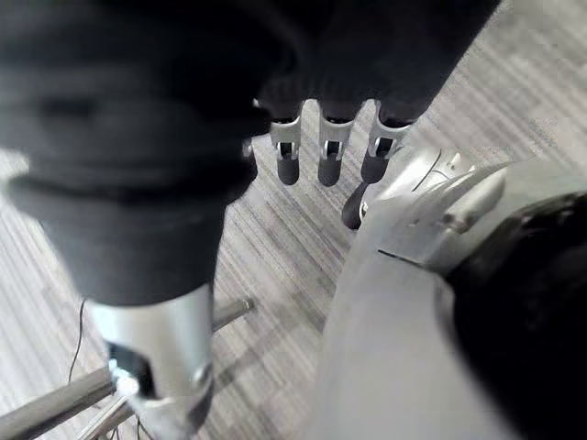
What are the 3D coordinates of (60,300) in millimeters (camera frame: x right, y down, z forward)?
(-600, 187, 736)

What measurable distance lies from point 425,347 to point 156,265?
0.100 m

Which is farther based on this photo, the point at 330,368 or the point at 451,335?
the point at 330,368

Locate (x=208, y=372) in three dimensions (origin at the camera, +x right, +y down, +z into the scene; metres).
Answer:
(-0.025, 0.046, 0.090)

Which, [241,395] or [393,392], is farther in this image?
[241,395]

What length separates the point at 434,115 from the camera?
57.1cm

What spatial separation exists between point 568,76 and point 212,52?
30.96 inches

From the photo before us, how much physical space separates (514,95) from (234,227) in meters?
0.637

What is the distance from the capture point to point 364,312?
0.146 metres

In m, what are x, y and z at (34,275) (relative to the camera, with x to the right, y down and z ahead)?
(-0.689, 0.124, 0.756)

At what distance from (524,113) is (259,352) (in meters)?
0.734

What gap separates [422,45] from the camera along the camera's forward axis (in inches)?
2.49

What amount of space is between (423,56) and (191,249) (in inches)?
2.84

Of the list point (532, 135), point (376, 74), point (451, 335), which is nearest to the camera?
point (376, 74)

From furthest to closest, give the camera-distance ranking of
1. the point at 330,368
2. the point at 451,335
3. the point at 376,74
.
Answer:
the point at 330,368 > the point at 451,335 > the point at 376,74

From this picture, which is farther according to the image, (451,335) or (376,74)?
(451,335)

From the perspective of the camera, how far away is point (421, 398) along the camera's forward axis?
9.5 centimetres

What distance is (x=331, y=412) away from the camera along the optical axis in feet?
0.412

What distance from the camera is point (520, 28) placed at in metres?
0.548

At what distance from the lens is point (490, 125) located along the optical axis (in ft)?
1.791

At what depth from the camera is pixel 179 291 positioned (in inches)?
2.74

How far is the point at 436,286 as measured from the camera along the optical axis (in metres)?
0.124

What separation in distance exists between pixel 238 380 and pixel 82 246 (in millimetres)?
678
